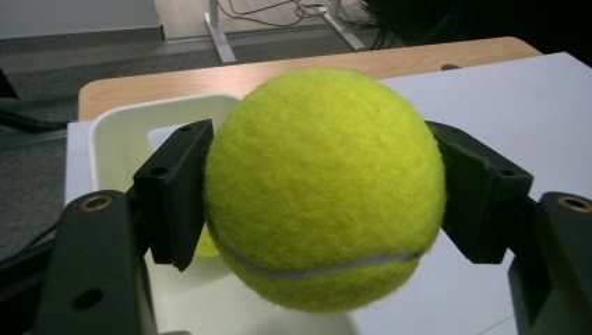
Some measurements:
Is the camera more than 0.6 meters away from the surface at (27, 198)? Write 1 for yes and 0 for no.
1
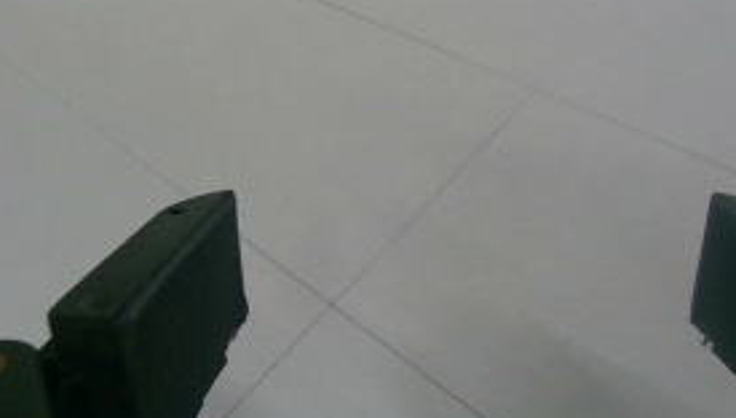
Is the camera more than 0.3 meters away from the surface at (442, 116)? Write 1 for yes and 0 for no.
0
